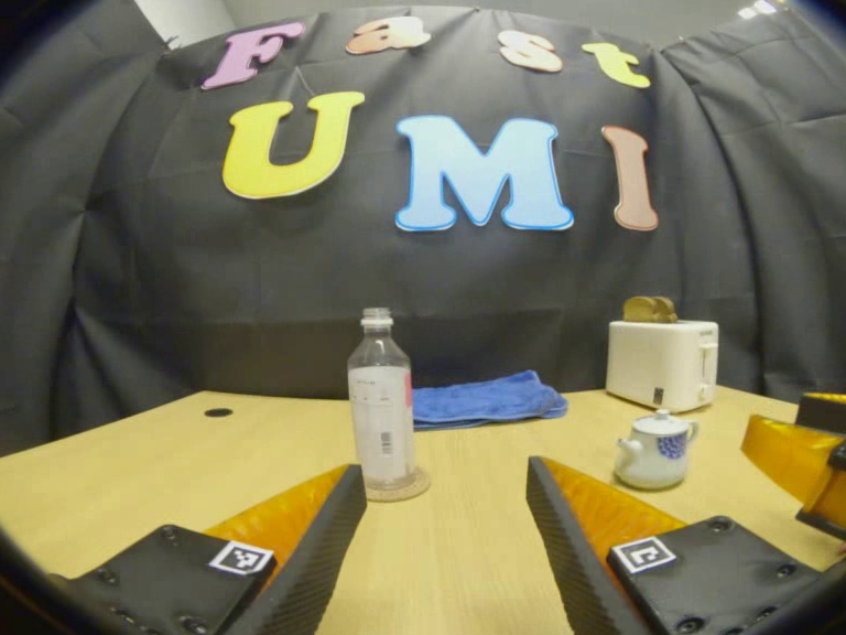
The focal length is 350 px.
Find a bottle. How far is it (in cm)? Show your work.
Position in the image: (381, 408)
Edge pixels: (352, 409), (411, 400)
Span in the image = sqrt((411 - 352)^2 + (409 - 400)^2) = 60 px
Actual span: about 6.2 cm
Distance from the camera = focal length * actual span / span in the image = 350 * 6.2 / 60 = 36.2 cm
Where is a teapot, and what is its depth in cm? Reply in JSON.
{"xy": [655, 450], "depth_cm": 27.6}
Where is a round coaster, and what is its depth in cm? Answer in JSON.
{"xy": [399, 494], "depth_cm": 33.3}
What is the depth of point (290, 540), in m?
0.08
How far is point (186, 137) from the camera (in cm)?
67.1
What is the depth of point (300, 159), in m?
0.70
